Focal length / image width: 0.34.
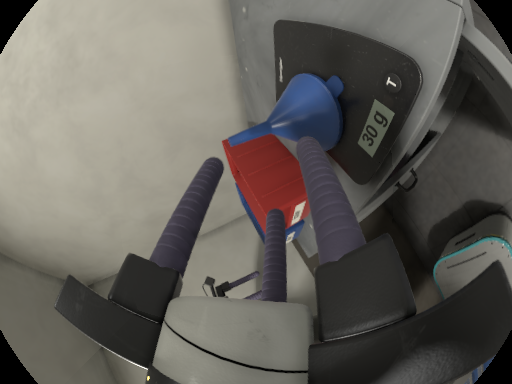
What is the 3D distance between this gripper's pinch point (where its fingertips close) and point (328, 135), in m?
0.111

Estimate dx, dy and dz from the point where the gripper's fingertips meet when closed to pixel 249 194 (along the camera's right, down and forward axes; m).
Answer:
(-0.026, 0.021, 0.361)

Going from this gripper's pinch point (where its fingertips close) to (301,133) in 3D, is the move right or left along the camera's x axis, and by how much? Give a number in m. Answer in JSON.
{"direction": "right", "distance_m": 0.048}

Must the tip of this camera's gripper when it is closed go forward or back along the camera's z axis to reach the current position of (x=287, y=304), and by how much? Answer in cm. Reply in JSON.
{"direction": "back", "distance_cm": 10.3}

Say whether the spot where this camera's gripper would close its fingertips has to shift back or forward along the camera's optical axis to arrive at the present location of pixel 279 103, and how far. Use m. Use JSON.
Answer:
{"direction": "forward", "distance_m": 0.057}

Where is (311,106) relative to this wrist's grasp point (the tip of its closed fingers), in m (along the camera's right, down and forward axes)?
(0.056, -0.084, 0.036)

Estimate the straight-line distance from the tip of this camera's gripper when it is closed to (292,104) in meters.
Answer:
0.106

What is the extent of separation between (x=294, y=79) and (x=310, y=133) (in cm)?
8.1

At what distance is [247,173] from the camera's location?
0.357m

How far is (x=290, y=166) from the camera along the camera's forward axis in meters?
0.360

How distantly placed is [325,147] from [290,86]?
93 millimetres

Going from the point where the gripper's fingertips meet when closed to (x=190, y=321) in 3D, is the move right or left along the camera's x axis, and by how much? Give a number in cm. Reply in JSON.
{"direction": "left", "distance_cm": 2.4}

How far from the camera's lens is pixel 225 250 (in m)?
1.018

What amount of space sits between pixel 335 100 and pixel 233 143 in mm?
129

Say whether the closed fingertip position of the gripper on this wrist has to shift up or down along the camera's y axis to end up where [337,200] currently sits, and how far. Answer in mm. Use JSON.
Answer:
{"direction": "down", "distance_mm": 17}

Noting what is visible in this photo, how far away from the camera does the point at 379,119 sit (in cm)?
12.8

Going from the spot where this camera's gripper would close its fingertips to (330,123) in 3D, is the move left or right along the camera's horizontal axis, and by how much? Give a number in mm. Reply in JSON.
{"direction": "right", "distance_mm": 79}

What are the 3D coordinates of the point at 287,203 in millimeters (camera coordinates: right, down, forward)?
(57, 21, 315)

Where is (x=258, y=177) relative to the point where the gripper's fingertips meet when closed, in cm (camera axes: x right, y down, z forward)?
(-0.3, -1.6, 20.9)

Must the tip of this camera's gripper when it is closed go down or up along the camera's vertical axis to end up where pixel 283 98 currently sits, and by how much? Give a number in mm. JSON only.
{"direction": "up", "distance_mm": 103}
